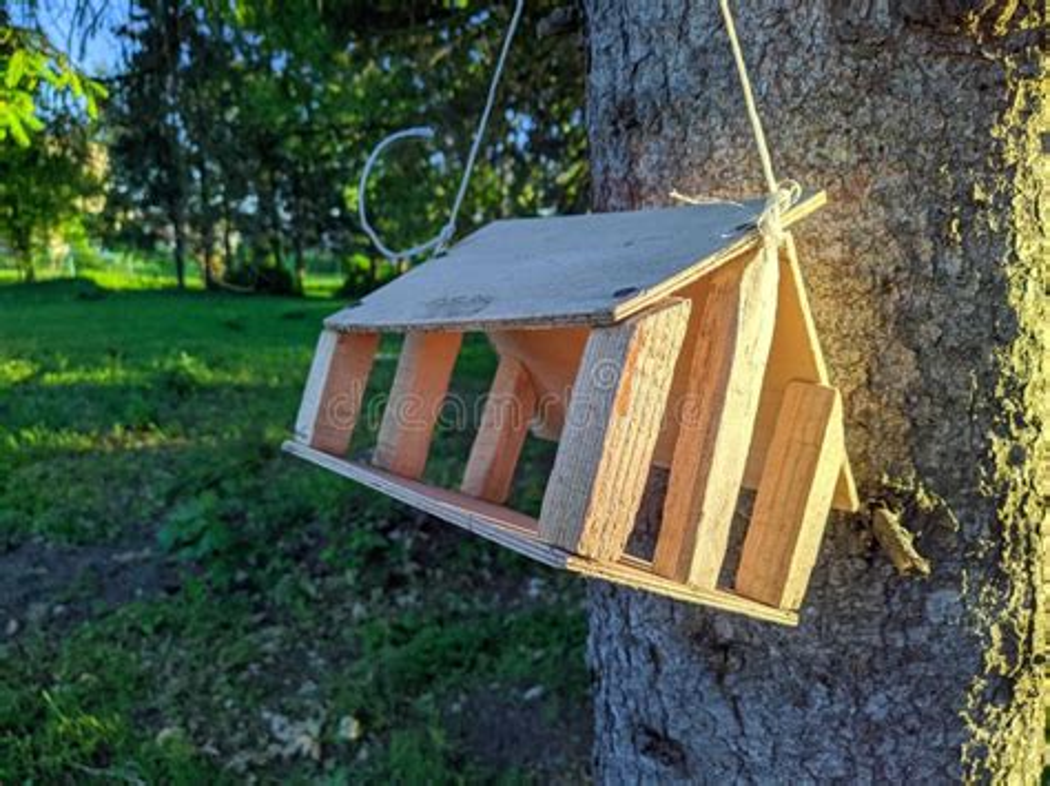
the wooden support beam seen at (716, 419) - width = 32 mm.
